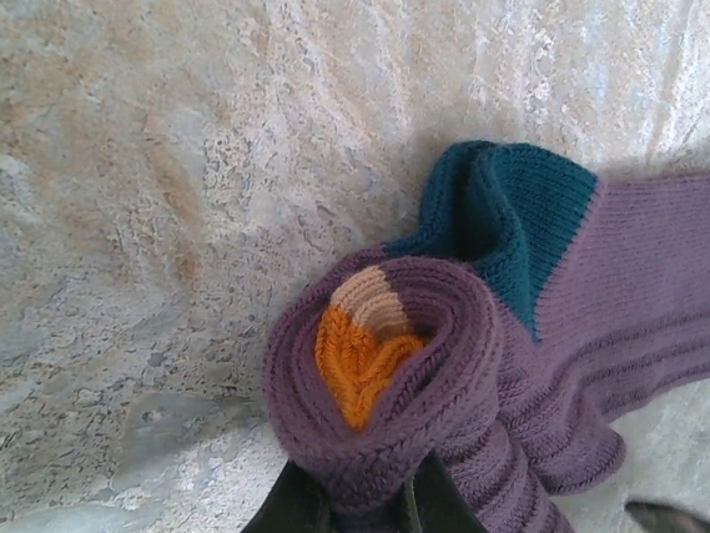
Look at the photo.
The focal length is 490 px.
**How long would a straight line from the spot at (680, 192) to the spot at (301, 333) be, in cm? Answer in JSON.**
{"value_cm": 12.4}

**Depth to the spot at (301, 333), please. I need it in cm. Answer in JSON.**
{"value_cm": 8.7}

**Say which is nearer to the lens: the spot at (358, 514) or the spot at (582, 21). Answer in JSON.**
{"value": "spot at (358, 514)"}

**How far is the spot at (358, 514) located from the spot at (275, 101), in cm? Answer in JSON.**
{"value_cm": 6.9}

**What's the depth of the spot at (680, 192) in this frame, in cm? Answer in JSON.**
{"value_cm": 14.3}

